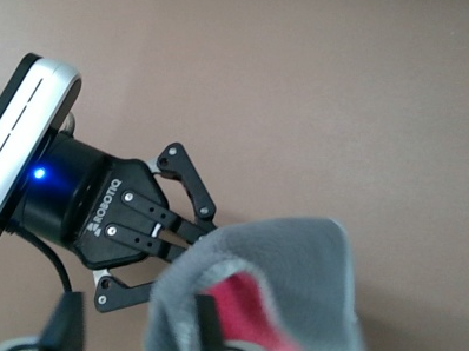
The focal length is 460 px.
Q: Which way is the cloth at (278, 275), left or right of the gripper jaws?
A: Right.
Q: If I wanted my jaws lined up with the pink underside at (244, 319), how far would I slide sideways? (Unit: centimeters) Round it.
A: Right by 4cm.
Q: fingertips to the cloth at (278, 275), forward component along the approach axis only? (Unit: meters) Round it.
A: 0.04m.
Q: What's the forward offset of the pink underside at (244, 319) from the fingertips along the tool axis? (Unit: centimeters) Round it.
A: 3cm.
